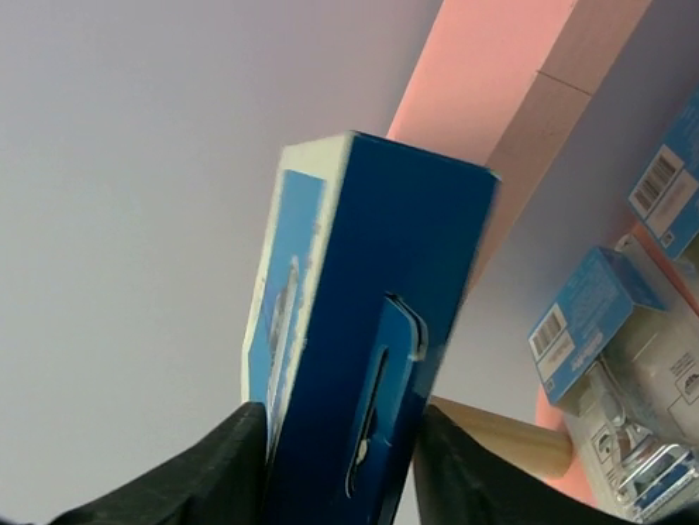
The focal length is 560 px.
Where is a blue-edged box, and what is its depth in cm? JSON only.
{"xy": [376, 219], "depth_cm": 11.3}
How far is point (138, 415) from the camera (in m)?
0.457
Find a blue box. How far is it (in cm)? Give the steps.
Pixel: (605, 290)
Opposite edges: (535, 361), (638, 271)
Span in pixels = √((638 − 535)² + (361 − 271)²) = 137 px
Physical span ≈ 8.4 cm
Depth = focal length × physical span / span in pixels = 560 × 8.4 / 137 = 34.3 cm
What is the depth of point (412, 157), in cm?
10.9
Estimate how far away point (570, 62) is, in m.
0.127
